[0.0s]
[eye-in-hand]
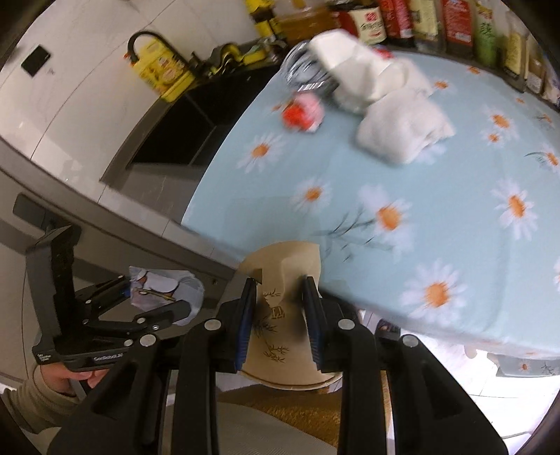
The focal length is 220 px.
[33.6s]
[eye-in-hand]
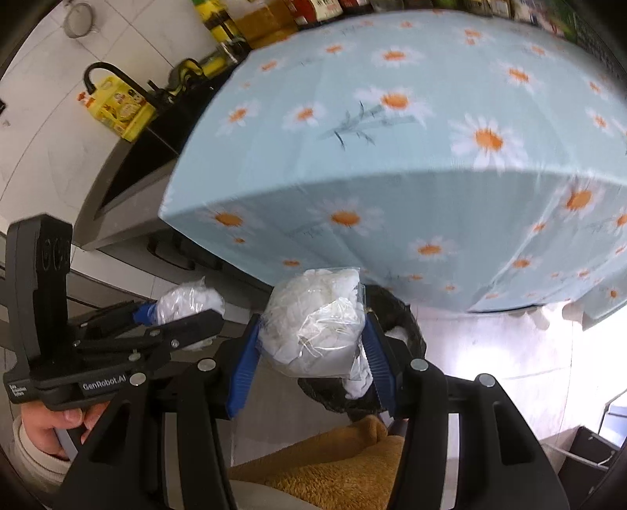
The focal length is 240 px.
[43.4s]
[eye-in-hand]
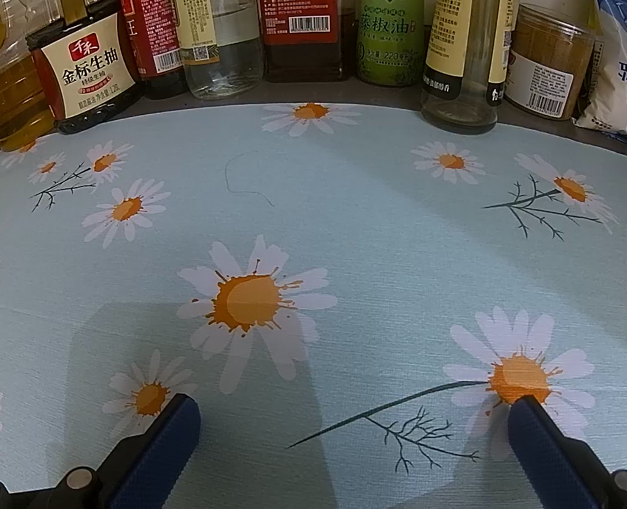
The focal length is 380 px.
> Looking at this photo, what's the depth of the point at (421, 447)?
~99 mm
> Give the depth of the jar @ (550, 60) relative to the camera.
~204 mm
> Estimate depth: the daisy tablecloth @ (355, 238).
~160 mm
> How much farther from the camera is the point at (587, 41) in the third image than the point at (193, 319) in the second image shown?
52 mm
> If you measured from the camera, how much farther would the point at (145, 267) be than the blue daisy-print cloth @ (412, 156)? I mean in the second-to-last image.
~486 mm
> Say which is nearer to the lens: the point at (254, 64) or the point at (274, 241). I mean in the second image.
The point at (274, 241)
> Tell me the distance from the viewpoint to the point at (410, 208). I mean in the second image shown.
~159 mm
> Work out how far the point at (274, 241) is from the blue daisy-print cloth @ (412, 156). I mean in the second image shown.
~169 mm
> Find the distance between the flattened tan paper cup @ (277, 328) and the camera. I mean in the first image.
~100 mm
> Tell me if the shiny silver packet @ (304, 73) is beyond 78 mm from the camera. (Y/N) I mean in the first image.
Y
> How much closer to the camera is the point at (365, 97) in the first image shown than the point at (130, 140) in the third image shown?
86 mm
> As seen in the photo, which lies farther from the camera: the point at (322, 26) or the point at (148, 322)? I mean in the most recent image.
The point at (322, 26)
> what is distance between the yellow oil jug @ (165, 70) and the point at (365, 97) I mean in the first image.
~660 mm
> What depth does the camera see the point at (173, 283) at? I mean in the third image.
~151 mm
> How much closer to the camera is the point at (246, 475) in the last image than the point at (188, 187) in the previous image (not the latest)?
111 mm
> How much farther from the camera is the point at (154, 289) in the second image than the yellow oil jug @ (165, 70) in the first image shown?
194 mm
